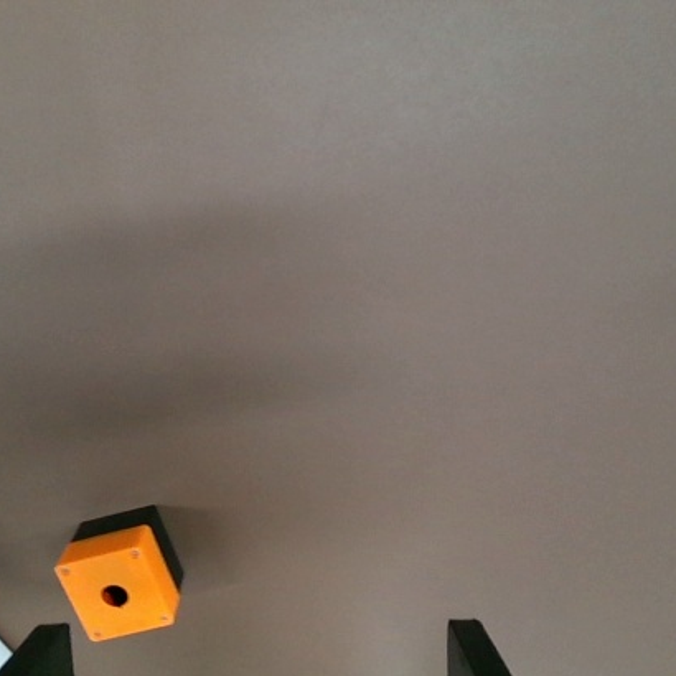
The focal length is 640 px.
the orange box seen at (119,576) width across ... 9.4 cm
the orange box seen at (119,576) to the brown worktop seen at (431,248) dist ... 34.6 cm
